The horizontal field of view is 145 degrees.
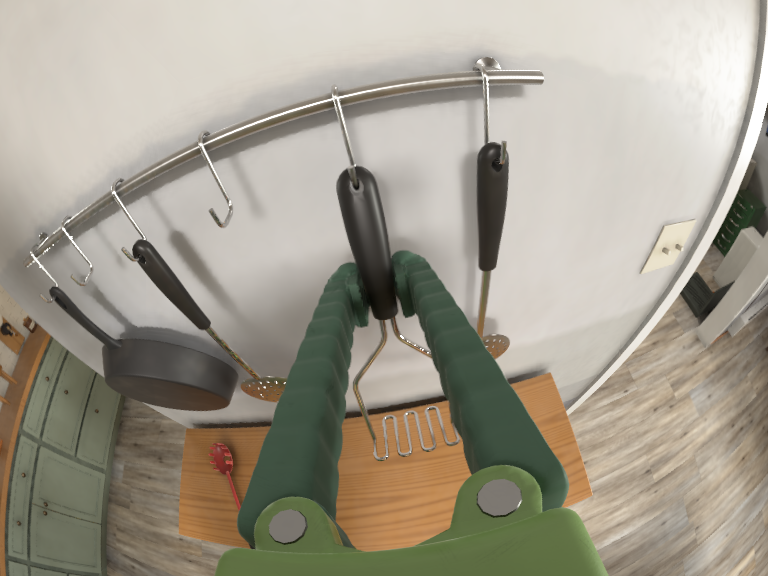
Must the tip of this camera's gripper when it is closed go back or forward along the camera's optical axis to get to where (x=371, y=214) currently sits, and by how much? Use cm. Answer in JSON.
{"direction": "back", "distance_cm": 4.2}

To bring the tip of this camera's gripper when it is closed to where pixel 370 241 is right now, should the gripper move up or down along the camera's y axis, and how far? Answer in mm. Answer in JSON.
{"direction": "up", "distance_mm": 27}

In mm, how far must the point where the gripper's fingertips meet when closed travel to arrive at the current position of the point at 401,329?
218

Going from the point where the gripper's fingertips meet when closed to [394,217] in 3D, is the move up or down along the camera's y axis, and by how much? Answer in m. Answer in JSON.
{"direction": "up", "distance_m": 0.066}

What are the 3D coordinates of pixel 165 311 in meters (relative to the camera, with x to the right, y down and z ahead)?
(-0.307, 0.033, 0.349)

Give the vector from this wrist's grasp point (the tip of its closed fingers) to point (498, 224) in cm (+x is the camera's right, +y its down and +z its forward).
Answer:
(9.6, -4.8, -0.2)

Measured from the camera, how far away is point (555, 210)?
306 mm

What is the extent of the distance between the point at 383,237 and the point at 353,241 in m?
0.020

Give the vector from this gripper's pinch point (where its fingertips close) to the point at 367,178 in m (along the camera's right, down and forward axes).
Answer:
(-0.007, -0.066, -0.049)

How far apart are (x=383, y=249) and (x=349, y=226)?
0.028 m

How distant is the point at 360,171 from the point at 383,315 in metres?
0.104

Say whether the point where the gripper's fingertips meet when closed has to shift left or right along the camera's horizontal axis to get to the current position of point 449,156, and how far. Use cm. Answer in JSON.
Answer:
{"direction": "right", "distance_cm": 6.2}

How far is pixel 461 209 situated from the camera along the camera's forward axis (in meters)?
0.295

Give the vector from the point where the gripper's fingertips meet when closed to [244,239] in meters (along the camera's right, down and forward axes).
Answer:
(-0.141, -0.047, 0.054)

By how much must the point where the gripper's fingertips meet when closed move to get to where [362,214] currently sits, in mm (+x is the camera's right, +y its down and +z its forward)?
(-11, -44, -43)

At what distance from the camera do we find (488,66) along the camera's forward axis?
0.595 feet

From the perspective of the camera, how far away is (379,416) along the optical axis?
0.640 m

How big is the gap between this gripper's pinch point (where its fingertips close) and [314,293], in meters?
0.151

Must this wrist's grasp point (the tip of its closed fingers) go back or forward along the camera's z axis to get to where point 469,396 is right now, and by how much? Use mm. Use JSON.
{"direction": "back", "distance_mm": 149}

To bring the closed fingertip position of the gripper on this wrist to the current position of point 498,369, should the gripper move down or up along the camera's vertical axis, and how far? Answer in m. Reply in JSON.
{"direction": "down", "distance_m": 0.030}
